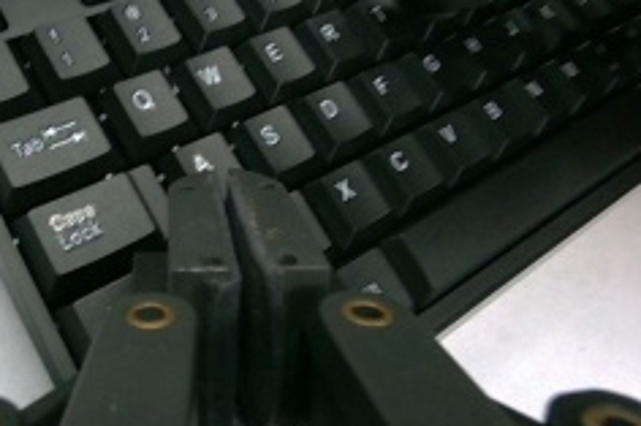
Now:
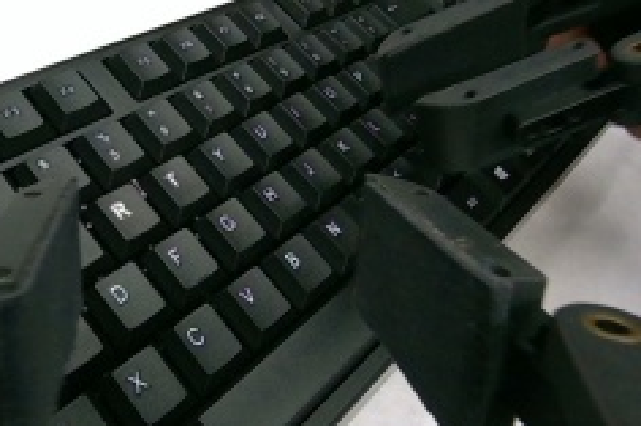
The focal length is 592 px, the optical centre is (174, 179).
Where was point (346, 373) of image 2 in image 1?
[537, 225]
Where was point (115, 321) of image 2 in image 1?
[324, 133]
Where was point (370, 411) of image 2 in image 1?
[542, 274]
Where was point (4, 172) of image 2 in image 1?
out of view
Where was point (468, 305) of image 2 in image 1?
on the gripper
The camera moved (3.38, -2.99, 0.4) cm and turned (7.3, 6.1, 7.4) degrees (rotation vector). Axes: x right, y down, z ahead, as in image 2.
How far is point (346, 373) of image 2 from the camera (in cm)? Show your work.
Match in image 1: (537, 225)
Lens distortion: small
Without the rotation = (537, 225) rotated by (-7.3, -6.1, -7.4) degrees = (467, 256)
Parallax in x = 467 - 346 = 121 px
Pixels from centre = 467 - 174 = 293 px
Depth = (focal length · move right - pixels from centre · move ahead) / parallax = (592 · 3.38 - 293 · 0.4) / 121 = (2000.96 - 117.2) / 121 = 1883.76 / 121 = 15.6 cm
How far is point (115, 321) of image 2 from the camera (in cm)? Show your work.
Match in image 1: (324, 133)
Lens distortion: small
Without the rotation = (324, 133) rotated by (-7.3, -6.1, -7.4) degrees = (256, 194)
Parallax in x = 256 - 115 = 141 px
Pixels from centre = 256 - 174 = 82 px
Depth = (focal length · move right - pixels from centre · move ahead) / parallax = (592 · 3.38 - 82 · 0.4) / 141 = (2000.96 - 32.8) / 141 = 1968.16 / 141 = 14.0 cm
